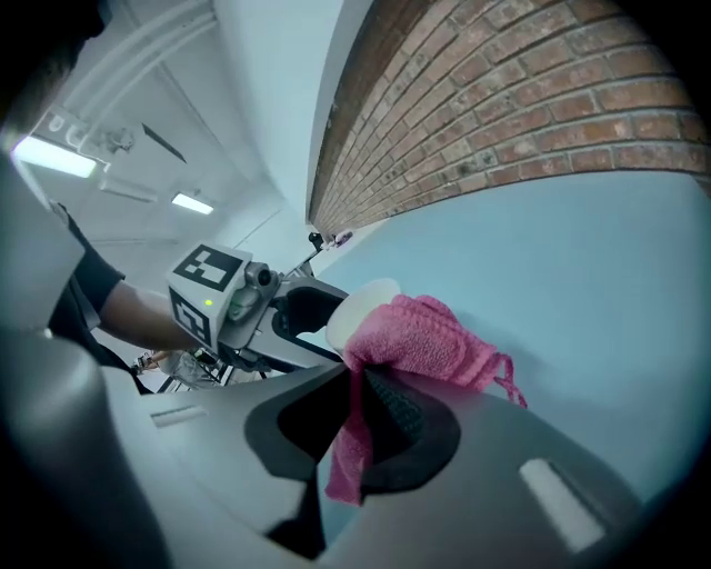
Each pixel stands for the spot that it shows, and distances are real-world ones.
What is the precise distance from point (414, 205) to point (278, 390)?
834mm

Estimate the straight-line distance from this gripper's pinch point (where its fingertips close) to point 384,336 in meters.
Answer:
0.032

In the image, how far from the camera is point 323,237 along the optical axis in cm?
345.1

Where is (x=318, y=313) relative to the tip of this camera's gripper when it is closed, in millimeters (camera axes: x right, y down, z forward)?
(-48, -13, 112)

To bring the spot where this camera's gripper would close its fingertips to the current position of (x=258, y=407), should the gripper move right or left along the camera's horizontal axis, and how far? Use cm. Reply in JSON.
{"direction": "left", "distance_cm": 3.2}

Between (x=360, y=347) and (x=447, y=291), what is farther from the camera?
(x=447, y=291)

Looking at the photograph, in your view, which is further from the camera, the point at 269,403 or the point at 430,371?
the point at 430,371

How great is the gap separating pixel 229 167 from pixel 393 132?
11.137 ft

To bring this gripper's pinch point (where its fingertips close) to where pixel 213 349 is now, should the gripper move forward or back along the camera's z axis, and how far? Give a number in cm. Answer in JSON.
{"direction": "forward", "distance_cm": 2.1}

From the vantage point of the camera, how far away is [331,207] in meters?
1.734

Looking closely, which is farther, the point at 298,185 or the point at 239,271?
the point at 298,185

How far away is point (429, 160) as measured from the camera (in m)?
0.487

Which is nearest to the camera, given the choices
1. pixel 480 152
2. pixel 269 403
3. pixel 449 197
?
pixel 269 403

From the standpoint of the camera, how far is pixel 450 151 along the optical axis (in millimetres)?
401

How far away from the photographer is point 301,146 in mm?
858

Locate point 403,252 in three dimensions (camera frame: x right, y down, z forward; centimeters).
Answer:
(11.9, -8.3, 43.7)

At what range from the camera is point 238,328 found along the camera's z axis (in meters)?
0.134

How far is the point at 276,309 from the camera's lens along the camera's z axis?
0.163 m

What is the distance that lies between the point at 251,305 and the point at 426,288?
250mm

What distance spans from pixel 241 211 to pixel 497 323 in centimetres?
472.9

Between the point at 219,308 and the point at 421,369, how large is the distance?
0.160 m

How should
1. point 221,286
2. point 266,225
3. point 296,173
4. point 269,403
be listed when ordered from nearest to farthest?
1. point 269,403
2. point 221,286
3. point 296,173
4. point 266,225

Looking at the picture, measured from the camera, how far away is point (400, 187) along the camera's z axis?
71.2 centimetres

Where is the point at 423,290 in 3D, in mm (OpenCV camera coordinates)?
(108, 11, 271)

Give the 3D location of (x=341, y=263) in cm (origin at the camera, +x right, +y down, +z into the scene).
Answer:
(-8.3, -9.4, 78.3)

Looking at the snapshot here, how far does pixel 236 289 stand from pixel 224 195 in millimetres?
4483

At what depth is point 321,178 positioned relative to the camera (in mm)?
1351
